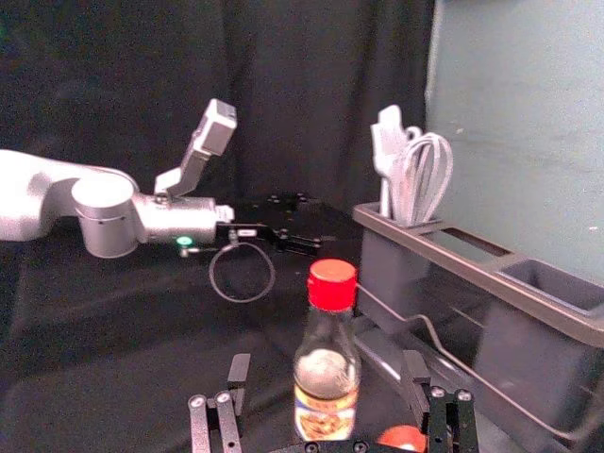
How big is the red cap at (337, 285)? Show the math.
Real span ≈ 2.9 cm
Opposite edges: (308, 285), (355, 285)
Apparent span = 355 - 308 = 47 px
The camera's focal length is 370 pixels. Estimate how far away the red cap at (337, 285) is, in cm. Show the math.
Depth = focal length * real span / apparent span = 370 * 2.9 / 47 = 22.8 cm
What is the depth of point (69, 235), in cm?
67.6
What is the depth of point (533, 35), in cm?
71.7
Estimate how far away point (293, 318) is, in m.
0.471
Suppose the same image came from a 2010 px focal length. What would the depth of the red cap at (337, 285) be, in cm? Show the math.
Depth = focal length * real span / apparent span = 2010 * 2.9 / 47 = 124.0 cm
